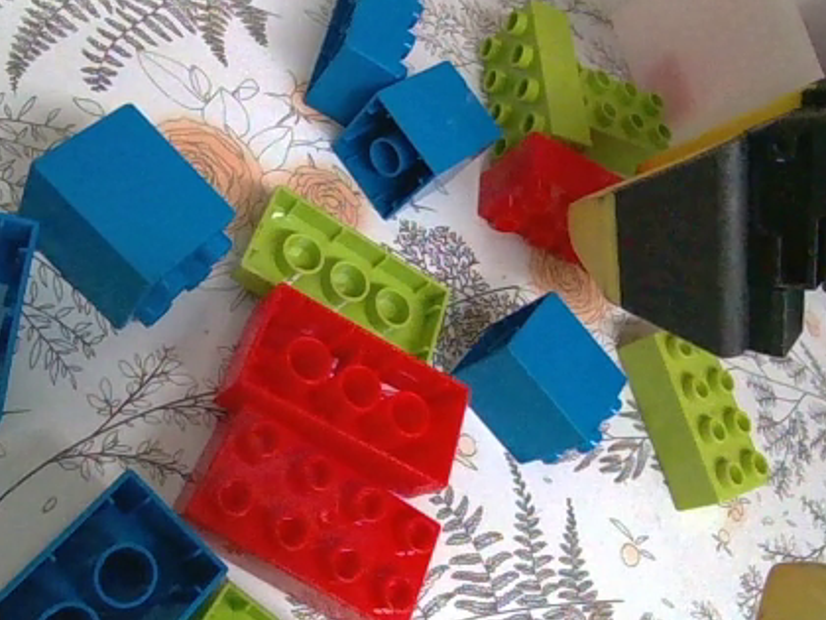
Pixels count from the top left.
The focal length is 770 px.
In a mirrored copy of this image, which would be further right, the green lego seen at (679, 382) or the red lego seen at (335, 540)?
1. the green lego
2. the red lego

2.

With x increasing rightward in the image, would sorting the list [the blue brick seen at (93, 619), the green lego seen at (679, 382)] by ascending x leave it unchanged?
1. yes
2. no

1.

Using a heat-style depth colormap where near is light and far is dark, would the blue brick seen at (93, 619) or the green lego seen at (679, 382) be the darker patch? Select the blue brick seen at (93, 619) or the green lego seen at (679, 382).
1. the blue brick
2. the green lego

2.

Should I tell a person facing the camera to turn to their right from the blue brick seen at (93, 619) to find the red lego seen at (335, 540)?
1. no
2. yes

1.

If this scene were split into depth-ordered layers for compositing, would the layer for the blue brick seen at (93, 619) sit below the layer for the green lego seen at (679, 382)?
1. yes
2. no

2.

If the photo were a map with north at the top, would the green lego seen at (679, 382) be north of the green brick seen at (307, 250)?
1. no
2. yes

1.

